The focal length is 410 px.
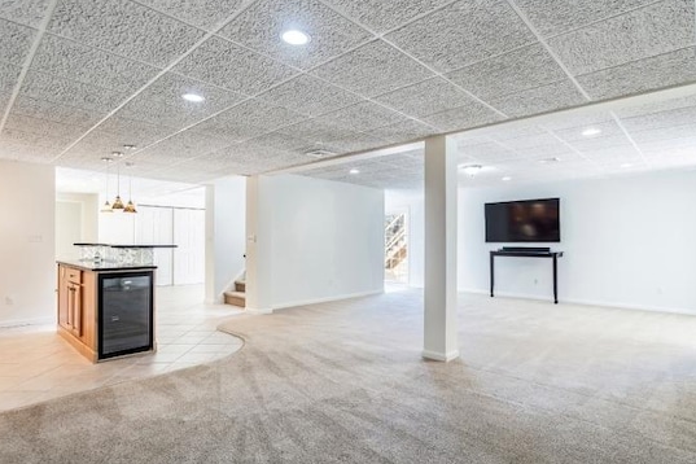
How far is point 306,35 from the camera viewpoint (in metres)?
2.39

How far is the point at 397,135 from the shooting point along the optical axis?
4.54 m

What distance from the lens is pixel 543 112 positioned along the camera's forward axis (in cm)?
373

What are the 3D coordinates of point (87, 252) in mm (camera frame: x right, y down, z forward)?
(-3704, 292, 5829)

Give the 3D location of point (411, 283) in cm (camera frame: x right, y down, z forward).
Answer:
(179, 145, 1137)

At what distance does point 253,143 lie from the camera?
499 centimetres

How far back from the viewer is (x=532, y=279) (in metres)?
8.91

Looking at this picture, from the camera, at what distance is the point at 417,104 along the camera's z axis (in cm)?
353

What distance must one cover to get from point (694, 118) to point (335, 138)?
12.1 feet

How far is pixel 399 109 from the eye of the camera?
3670 mm

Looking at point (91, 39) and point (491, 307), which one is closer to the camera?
point (91, 39)

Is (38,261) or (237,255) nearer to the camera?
(38,261)

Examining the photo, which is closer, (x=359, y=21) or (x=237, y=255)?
(x=359, y=21)

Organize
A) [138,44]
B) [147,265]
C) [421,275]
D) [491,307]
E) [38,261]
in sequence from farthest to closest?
[421,275]
[491,307]
[38,261]
[147,265]
[138,44]

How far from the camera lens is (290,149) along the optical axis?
535 cm

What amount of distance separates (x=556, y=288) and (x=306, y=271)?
5.15 metres

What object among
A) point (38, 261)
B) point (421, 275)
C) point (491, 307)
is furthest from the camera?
point (421, 275)

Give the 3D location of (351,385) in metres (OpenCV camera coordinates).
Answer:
(0.04, 1.34, 3.50)

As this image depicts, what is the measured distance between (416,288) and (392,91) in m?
8.11

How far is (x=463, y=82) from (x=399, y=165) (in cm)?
378

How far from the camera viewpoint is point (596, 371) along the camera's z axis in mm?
3872

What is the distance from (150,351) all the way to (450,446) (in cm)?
360

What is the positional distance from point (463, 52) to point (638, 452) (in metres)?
2.63
